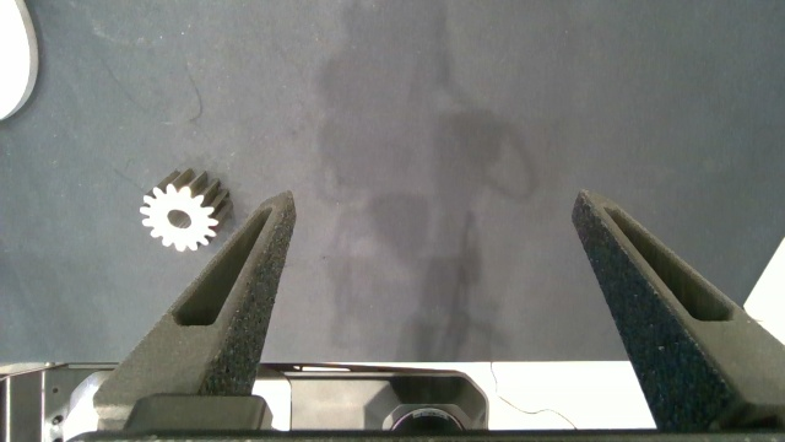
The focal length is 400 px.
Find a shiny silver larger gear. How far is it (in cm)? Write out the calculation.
Pixel: (187, 208)
Edge pixels: (155, 237), (219, 183)
Size in pixels = √((219 - 155)² + (237 - 183)²) = 84 px
True size ≈ 5.6 cm
Depth = focal length × true size / size in pixels = 400 × 5.6 / 84 = 26.7 cm
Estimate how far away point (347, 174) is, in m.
0.288
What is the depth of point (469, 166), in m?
0.288
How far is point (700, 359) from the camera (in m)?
0.072
